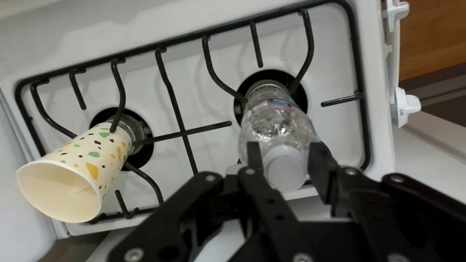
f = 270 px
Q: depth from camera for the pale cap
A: ~6.6 inches.
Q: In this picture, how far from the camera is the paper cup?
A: ~11.6 inches.
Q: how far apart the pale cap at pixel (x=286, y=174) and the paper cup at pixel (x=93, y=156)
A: ~9.0 inches.
